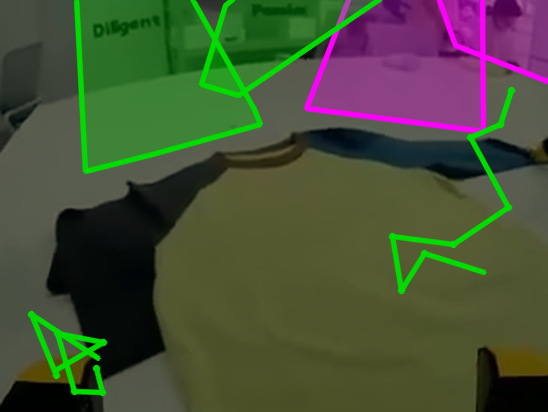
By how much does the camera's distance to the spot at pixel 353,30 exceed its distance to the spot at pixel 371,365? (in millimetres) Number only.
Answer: 1887
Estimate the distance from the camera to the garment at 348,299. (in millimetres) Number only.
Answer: 255
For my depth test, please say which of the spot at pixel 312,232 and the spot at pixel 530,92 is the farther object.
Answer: spot at pixel 530,92
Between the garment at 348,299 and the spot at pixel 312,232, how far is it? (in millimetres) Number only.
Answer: 88
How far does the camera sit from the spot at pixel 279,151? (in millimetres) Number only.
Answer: 479
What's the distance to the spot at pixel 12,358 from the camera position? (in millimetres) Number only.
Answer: 196
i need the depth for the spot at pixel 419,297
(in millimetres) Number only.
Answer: 250
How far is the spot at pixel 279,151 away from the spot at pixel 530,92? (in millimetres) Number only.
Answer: 1072
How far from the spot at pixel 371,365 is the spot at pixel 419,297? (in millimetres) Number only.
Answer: 75
